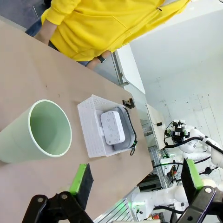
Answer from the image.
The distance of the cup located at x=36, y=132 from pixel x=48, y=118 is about 47mm.
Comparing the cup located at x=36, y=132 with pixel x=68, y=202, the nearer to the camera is pixel x=68, y=202.
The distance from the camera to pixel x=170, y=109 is 3497mm.
